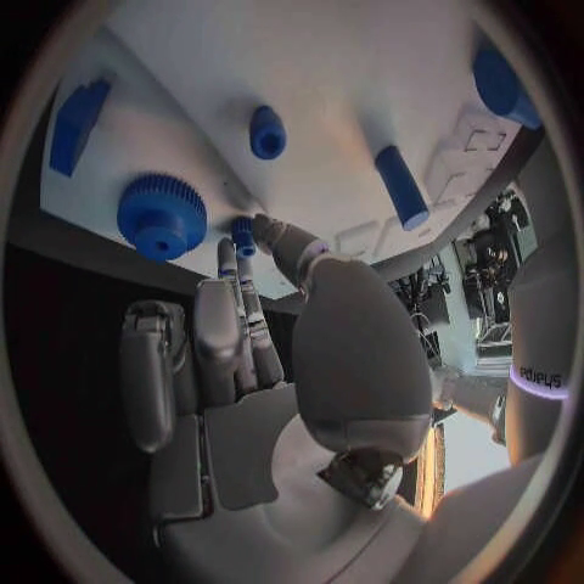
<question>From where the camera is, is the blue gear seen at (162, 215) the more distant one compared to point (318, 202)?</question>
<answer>nope</answer>
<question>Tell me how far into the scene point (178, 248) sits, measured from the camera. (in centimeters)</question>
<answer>That's 9.5 cm.</answer>
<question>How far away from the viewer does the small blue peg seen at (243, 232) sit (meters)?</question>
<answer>Depth: 0.117 m.</answer>
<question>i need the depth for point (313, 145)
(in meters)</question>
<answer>It's roughly 0.069 m from the lens.</answer>
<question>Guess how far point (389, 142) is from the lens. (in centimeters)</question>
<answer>That's 6.7 cm.</answer>
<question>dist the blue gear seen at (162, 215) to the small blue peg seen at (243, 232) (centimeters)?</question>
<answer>Around 5.8 cm, point to point.</answer>
